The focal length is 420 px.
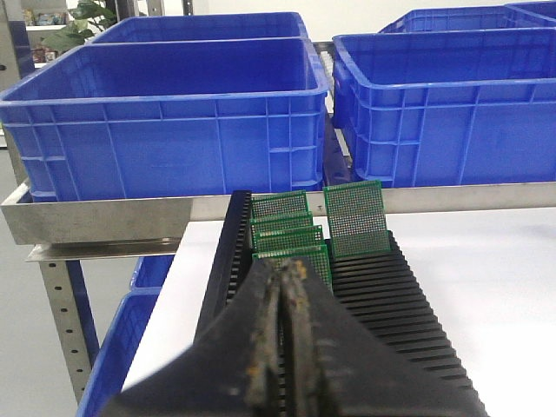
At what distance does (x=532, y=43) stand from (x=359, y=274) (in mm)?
655

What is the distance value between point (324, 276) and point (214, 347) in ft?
0.880

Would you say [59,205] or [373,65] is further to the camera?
[373,65]

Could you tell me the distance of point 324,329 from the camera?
7.7 cm

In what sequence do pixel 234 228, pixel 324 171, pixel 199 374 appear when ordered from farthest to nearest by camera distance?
pixel 324 171, pixel 234 228, pixel 199 374

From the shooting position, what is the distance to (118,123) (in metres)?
0.538

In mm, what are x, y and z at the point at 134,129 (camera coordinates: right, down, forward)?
(-184, -76, 543)

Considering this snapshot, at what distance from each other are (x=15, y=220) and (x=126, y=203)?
158 millimetres

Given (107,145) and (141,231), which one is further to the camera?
(141,231)

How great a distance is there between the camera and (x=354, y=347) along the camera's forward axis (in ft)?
0.233

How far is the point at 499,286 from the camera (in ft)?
1.423

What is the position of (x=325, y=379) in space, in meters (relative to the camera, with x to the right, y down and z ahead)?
(0.007, 0.027, 0.062)

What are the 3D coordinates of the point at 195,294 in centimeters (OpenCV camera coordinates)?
(-8.5, 10.8, 44.0)

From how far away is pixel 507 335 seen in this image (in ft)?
1.208

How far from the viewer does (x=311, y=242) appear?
36.7 cm

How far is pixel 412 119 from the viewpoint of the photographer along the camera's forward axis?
54.7 cm

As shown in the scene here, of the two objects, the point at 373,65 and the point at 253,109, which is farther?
the point at 373,65

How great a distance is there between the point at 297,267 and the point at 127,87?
80.1 centimetres

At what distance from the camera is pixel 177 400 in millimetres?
53

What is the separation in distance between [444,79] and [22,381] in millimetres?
1427

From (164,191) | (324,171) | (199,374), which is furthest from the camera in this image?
(324,171)

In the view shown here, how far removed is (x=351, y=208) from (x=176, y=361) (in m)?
0.386

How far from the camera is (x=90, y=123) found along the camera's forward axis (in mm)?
537
